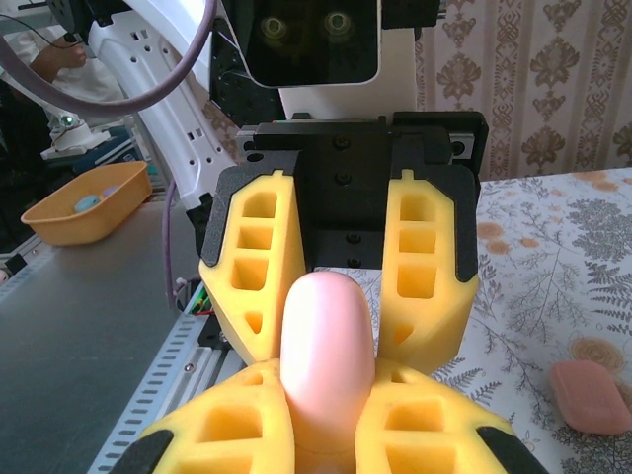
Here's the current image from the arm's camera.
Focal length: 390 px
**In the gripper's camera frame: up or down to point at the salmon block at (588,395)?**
Down from the camera's view.

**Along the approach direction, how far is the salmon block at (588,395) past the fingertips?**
Approx. 14.6 centimeters.

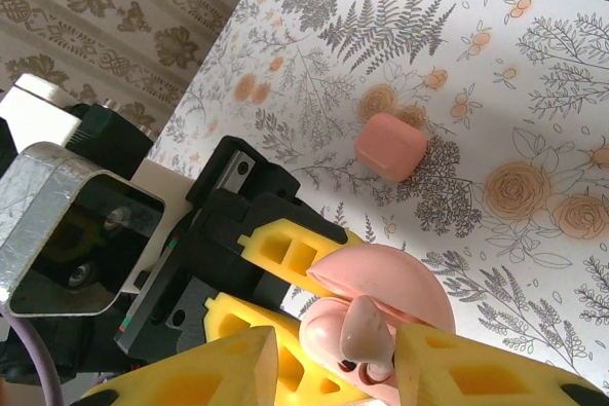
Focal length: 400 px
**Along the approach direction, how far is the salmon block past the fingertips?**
Approx. 22.4 centimeters.

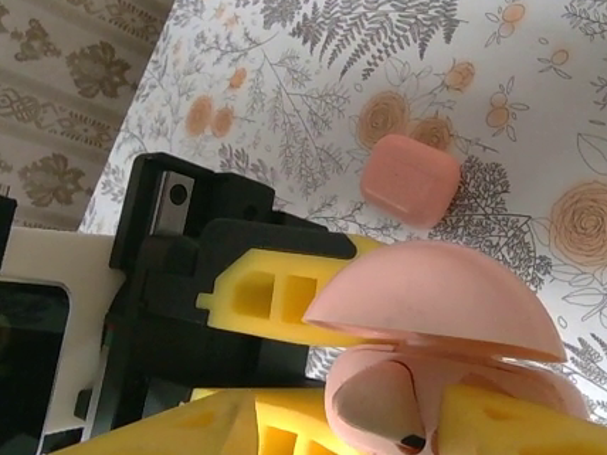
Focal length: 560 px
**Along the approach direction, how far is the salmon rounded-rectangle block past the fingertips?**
Approx. 21.0 centimeters.

